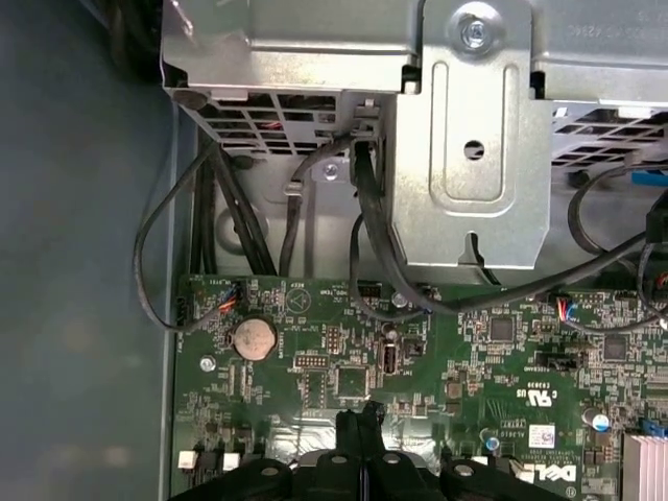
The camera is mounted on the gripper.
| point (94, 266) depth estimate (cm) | 14 |
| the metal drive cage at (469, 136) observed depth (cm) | 13 |
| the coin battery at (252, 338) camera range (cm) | 20 |
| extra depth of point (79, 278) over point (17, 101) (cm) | 3 |
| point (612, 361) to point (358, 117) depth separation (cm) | 6 |
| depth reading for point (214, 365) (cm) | 21 |
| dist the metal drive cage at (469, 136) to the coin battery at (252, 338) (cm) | 13 |
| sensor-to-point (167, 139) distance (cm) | 19 |
